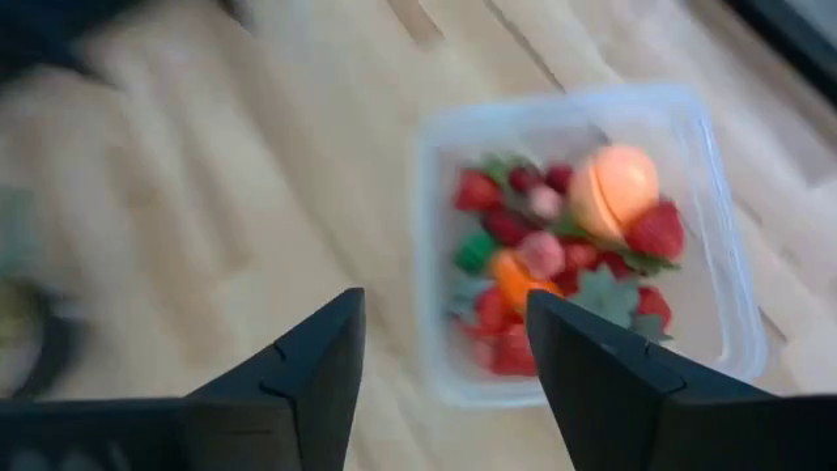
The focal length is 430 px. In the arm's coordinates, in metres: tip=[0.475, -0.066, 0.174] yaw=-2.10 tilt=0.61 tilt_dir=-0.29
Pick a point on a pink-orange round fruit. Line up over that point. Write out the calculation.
Pink-orange round fruit: at (616, 183)
Where the gripper would land: (477, 325)
Offset right in the image: about 0.088 m
Offset up in the image: about 0.085 m
Image right, in the arm's axes = (cos(yaw), sin(yaw)) = (cos(-2.10), sin(-2.10)) = (-0.505, -0.863)
Image up, in the arm's axes = (-sin(yaw), cos(yaw)) = (0.863, -0.505)
Move = offset right * image right + offset up * image up = 0.088 * (-0.505, -0.863) + 0.085 * (0.863, -0.505) = (0.029, -0.119) m
Target = tip + move = (0.475, -0.066) + (0.029, -0.119) = (0.504, -0.185) m
Length of the move = sqrt(0.029^2 + (-0.119)^2) = 0.122 m
Already lined up (within 0.02 m)? 0.122 >= 0.02, so no
